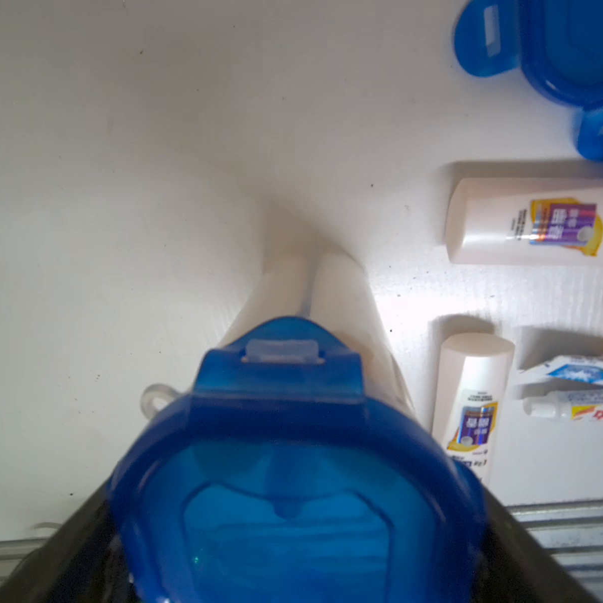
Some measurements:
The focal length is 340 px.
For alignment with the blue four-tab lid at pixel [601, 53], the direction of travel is right.
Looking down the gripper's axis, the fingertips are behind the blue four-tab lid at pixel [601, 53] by 4 inches.
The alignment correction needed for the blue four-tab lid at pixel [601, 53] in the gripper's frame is 5 inches right and 4 inches up.
